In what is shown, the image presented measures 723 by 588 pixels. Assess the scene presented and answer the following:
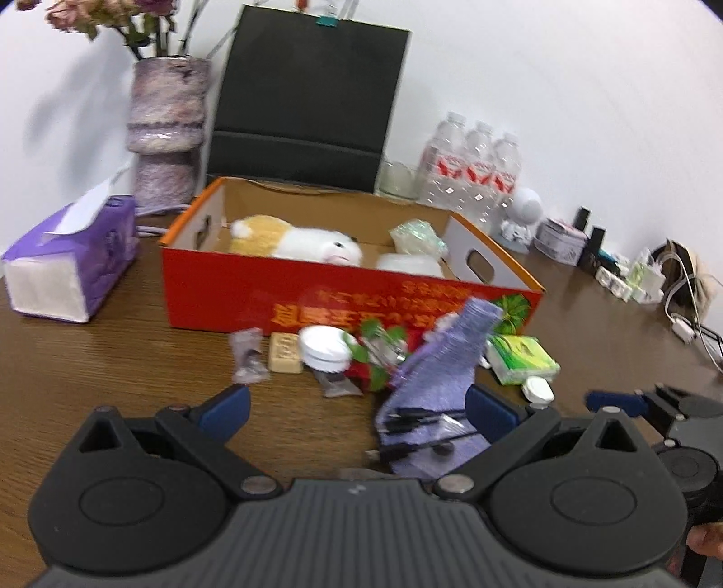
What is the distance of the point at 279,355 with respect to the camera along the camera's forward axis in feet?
0.77

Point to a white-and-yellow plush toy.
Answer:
[294, 242]

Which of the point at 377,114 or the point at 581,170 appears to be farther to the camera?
the point at 581,170

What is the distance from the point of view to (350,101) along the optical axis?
419mm

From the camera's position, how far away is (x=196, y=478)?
56 millimetres

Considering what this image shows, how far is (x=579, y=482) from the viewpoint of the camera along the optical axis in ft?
0.17

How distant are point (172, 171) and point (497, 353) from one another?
49.9cm

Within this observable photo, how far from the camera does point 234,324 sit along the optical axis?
0.25 m

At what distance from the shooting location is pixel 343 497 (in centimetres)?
5.6

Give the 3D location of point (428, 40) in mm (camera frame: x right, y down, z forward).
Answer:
(126, -476, 465)

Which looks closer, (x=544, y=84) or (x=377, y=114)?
(x=377, y=114)

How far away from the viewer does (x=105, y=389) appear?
0.17 metres

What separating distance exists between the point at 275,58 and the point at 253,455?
0.48m

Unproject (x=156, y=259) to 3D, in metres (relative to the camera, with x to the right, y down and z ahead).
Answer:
(-0.227, -0.049, 0.328)

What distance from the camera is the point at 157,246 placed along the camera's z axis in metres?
0.35

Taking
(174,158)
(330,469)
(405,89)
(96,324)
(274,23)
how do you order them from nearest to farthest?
(330,469), (96,324), (274,23), (174,158), (405,89)

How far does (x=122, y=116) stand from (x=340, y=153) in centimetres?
42.8

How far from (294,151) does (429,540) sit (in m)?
0.49
